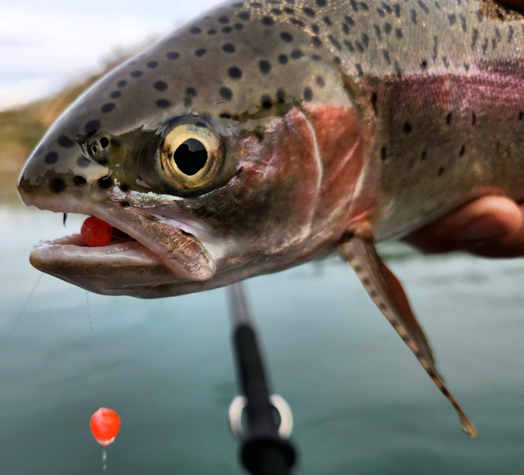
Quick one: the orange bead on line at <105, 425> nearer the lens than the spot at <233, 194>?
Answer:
No
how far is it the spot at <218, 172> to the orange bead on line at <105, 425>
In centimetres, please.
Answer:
10.6 cm
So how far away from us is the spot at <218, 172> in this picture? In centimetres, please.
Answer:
9.6 cm
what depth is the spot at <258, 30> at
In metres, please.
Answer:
0.108 m
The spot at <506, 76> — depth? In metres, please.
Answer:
0.132 m
